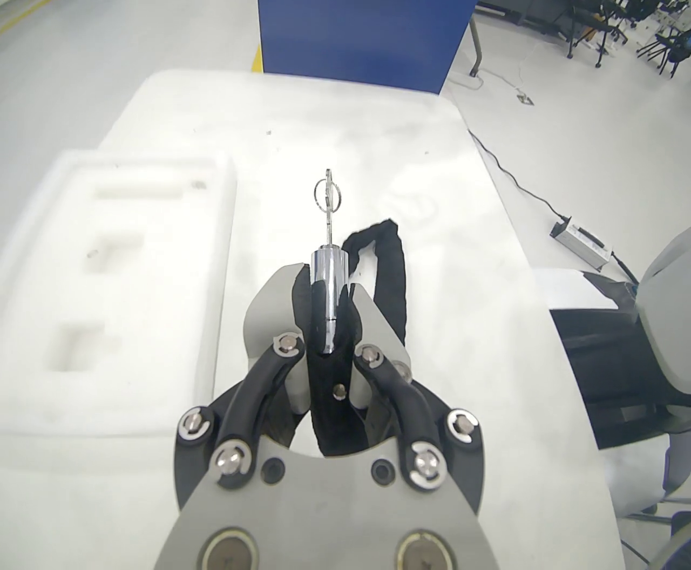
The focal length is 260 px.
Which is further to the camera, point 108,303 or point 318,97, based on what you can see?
point 318,97

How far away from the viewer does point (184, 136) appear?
14.69 inches

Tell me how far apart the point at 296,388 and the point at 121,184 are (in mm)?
337

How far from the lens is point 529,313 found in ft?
0.968

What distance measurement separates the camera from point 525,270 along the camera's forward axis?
1.067ft

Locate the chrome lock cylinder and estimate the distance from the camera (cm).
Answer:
(325, 307), 11.2 cm

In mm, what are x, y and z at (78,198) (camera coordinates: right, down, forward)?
(-277, -100, 265)

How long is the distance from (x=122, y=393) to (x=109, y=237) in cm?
16.2

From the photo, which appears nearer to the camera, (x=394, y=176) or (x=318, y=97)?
(x=394, y=176)

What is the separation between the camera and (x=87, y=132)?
119.7 cm

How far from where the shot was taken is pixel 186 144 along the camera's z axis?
0.366 m

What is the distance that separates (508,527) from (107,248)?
1.449ft

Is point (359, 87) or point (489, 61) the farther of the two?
point (489, 61)

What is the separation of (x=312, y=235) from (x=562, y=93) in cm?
320.5

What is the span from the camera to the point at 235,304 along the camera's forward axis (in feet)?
0.866

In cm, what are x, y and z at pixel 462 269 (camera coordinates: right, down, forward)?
(16.3, -2.6, 31.6)

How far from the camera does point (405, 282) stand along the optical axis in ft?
0.929

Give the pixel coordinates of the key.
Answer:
(329, 210)

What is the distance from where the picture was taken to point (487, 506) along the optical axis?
0.200 metres
